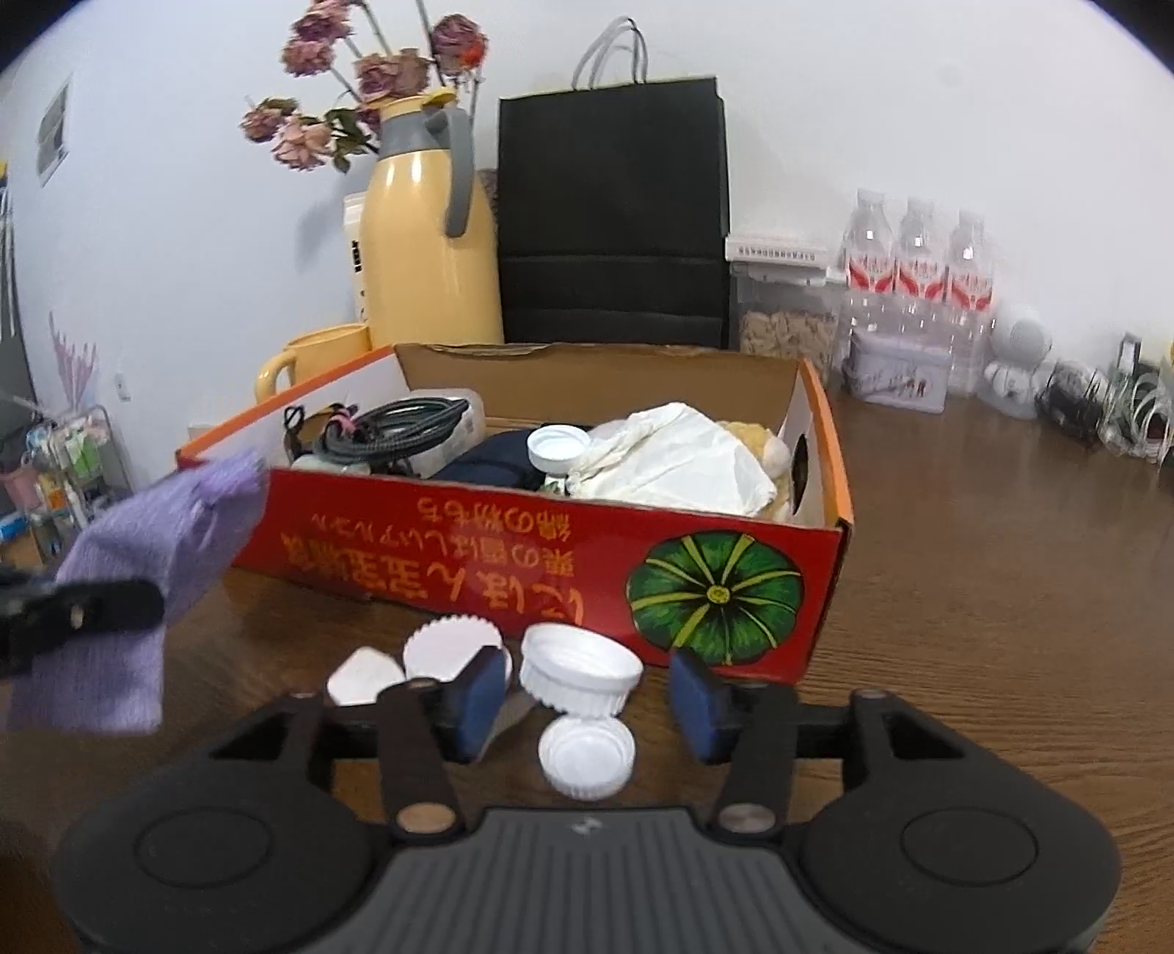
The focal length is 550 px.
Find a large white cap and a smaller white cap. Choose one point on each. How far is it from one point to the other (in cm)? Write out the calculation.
Large white cap: pixel (577, 671), depth ~ 15.3 cm
Smaller white cap: pixel (588, 756), depth ~ 15.4 cm
Gap in the image plane ~ 2.8 cm
Depth gap = 15.4 - 15.3 = 0.1 cm
Total distance = sqrt(gap in the image plane**2 + depth gap**2) = sqrt(2.8**2 + 0.1**2) = 2.8 cm
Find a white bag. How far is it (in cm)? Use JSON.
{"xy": [666, 455], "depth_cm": 22.2}
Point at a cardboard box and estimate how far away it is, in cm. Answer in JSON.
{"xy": [739, 591], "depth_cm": 17.1}
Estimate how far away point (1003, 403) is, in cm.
49.5
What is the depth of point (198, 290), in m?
0.862
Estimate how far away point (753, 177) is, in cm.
52.5
